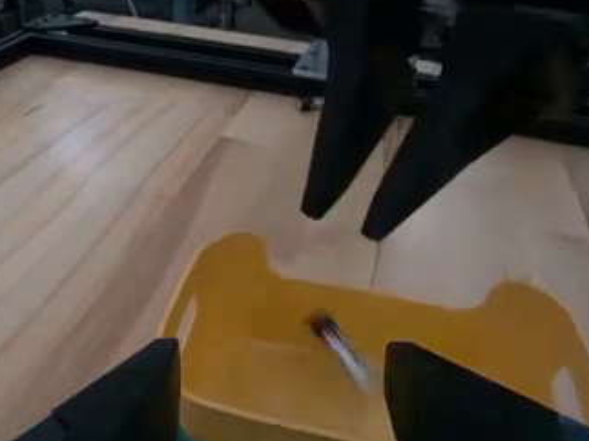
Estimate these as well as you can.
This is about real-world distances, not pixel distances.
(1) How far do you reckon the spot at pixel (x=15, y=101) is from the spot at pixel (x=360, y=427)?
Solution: Approx. 42.3 centimetres.
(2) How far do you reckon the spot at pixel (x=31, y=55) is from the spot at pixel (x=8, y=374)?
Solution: Approx. 45.9 centimetres.
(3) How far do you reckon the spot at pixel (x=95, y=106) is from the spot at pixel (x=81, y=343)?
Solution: Approx. 29.8 centimetres.
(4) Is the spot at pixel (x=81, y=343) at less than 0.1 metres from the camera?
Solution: No.
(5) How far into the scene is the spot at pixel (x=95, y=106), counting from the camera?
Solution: Approx. 51.5 centimetres.
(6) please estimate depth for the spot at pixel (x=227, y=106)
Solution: Approx. 54.7 centimetres.
